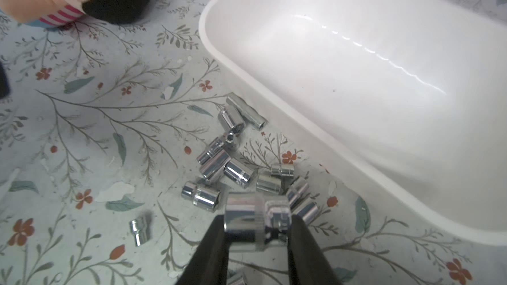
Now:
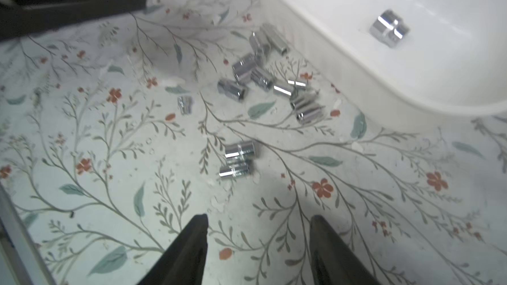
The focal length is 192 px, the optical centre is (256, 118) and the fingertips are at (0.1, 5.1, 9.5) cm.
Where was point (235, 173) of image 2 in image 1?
out of view
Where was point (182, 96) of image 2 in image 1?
[134, 214]
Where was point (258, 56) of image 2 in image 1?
[229, 143]
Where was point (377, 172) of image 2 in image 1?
[396, 276]
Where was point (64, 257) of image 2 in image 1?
out of view
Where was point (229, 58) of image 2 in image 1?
[191, 144]
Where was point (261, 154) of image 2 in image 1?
out of view
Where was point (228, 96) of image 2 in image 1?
[198, 203]
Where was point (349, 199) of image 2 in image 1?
out of view
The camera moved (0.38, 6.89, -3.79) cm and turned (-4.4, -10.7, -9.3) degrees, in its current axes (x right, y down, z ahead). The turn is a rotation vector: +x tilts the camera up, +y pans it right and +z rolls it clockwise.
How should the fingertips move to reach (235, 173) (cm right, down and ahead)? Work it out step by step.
Match in image 1: out of view, so can't triangulate
Depth ≈ 17.5 cm
Right of the camera ≈ -1.9 cm
Down from the camera ≈ 4.7 cm
Offset = (right, down, depth) − fingertips = (-1.9, 4.7, 17.5) − (0.1, 5.1, 9.5) = (-2.0, -0.4, 8.0) cm
Between the fingers? no
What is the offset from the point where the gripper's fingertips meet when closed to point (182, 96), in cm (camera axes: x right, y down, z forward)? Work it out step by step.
Match in image 1: (134, 214)
Lens distortion: small, but non-square pixels can throw off triangulation
Depth ≈ 21.7 cm
Right of the camera ≈ -8.4 cm
Down from the camera ≈ -2.2 cm
Offset = (right, down, depth) − fingertips = (-8.4, -2.2, 21.7) − (0.1, 5.1, 9.5) = (-8.5, -7.3, 12.2) cm
Between the fingers? no
